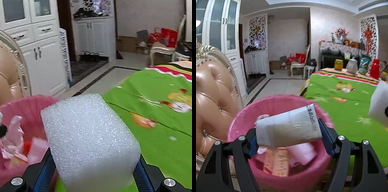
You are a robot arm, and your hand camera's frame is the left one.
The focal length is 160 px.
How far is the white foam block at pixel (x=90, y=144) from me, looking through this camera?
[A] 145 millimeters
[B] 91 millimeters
[B]
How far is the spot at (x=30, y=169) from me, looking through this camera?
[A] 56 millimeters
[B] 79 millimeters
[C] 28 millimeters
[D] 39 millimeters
[B]
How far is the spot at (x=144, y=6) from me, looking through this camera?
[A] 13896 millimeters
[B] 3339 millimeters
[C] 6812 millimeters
[B]
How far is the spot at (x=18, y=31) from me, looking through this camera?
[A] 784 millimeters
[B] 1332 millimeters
[B]
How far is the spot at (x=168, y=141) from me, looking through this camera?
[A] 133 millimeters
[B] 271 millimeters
[B]
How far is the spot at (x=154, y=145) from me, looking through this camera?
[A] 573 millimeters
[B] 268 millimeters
[B]
